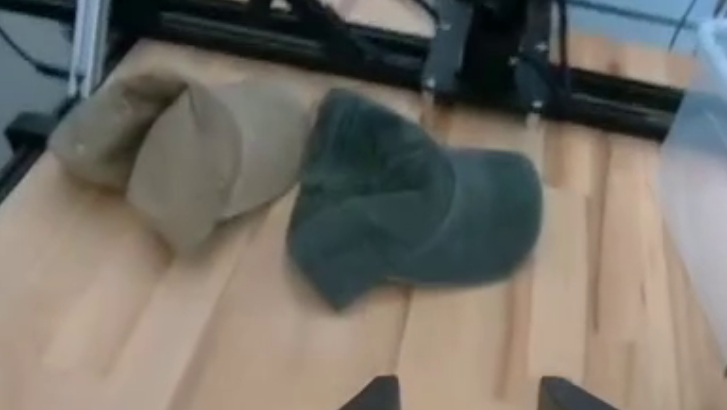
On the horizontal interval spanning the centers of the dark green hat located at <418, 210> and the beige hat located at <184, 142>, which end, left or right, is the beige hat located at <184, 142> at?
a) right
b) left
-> b
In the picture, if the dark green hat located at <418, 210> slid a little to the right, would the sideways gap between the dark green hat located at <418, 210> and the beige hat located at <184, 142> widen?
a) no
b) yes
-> b
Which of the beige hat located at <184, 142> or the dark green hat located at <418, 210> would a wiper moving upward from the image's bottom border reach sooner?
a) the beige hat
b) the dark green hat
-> b
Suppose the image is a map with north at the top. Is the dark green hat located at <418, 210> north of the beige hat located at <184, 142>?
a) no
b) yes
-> a
